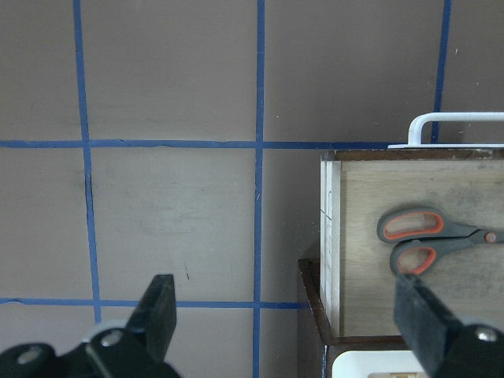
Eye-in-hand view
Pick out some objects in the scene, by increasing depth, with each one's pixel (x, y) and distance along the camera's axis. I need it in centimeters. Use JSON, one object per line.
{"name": "white plastic tray", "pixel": [349, 364], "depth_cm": 32.3}
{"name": "gray and orange scissors", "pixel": [423, 235], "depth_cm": 38.9}
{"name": "wooden drawer box", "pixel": [357, 289], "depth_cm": 40.4}

